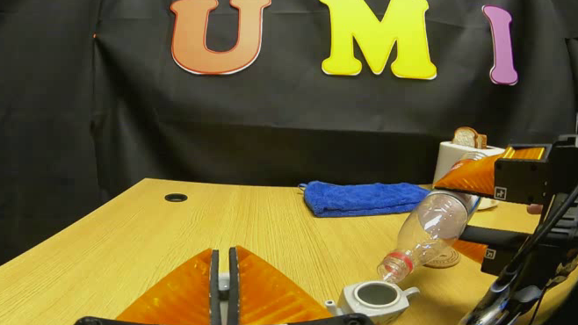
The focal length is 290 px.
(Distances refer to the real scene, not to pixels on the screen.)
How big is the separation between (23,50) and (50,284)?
2.286ft

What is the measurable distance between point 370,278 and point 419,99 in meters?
0.598

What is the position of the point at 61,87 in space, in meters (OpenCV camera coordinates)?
(-0.645, -0.238, 0.585)

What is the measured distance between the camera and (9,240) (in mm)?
453

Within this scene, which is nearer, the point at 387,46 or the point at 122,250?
the point at 122,250

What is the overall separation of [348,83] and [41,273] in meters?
0.810

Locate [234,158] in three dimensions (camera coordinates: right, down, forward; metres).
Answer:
(-0.154, -0.012, 0.781)

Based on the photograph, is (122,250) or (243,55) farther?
(243,55)

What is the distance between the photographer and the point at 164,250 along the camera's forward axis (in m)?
0.368

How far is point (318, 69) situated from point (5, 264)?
830 mm

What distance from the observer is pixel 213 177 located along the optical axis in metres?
0.799

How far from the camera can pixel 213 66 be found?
2.406 ft

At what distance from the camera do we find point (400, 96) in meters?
0.739

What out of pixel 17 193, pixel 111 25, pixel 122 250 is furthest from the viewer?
pixel 111 25

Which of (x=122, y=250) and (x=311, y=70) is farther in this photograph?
(x=311, y=70)

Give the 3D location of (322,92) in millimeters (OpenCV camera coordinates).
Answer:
(98, -213, 744)

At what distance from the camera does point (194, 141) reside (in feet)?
2.523

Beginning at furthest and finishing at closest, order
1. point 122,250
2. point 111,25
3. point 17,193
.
point 111,25
point 17,193
point 122,250

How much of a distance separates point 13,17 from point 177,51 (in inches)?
20.68

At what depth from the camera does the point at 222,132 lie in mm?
759

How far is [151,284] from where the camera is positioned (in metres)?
0.281

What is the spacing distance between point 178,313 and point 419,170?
0.836m

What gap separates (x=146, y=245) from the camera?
37.1 centimetres
